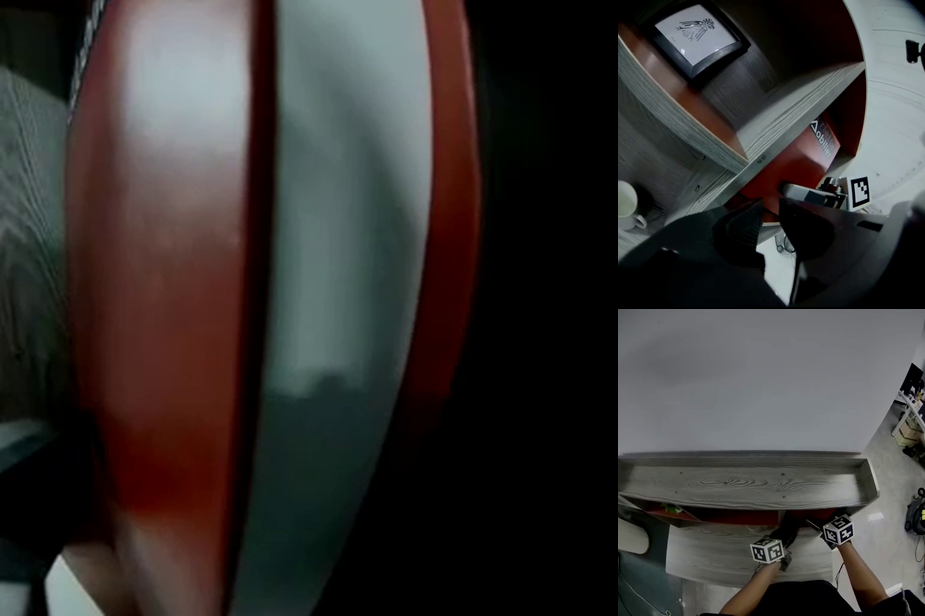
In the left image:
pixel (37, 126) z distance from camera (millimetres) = 110
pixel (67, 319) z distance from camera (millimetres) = 150
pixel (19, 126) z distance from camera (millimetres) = 100
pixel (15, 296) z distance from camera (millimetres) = 120
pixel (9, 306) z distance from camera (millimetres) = 118
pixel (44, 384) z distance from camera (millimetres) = 143
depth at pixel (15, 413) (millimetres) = 129
